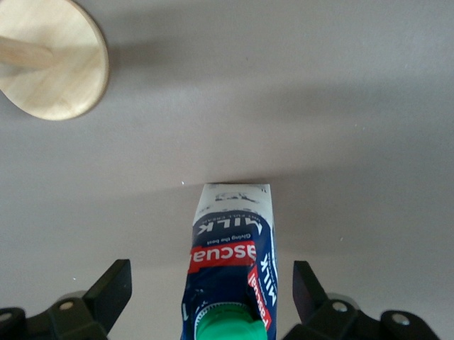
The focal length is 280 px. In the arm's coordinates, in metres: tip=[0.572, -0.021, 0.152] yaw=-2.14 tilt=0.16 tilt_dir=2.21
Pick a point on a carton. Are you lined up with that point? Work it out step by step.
Carton: pixel (230, 248)
Spot straight below the gripper: (211, 276)
Error right in the image ≈ 0.011 m
Error up in the image ≈ 0.018 m
Image right, in the arm's axes = (cos(yaw), sin(yaw)) = (cos(-2.14), sin(-2.14)) = (-0.539, -0.842)
Image up, in the arm's axes = (-sin(yaw), cos(yaw)) = (0.842, -0.539)
Move = error right · image right + error up · image up = 0.011 · (-0.539, -0.842) + 0.018 · (0.842, -0.539) = (0.009, -0.019) m
Target = tip + move = (0.572, -0.021) + (0.009, -0.019) = (0.581, -0.040) m
Distance to move = √(0.009² + (-0.019)²) = 0.021 m
Lined up (within 0.02 m)? 0.021 ≥ 0.02, so no
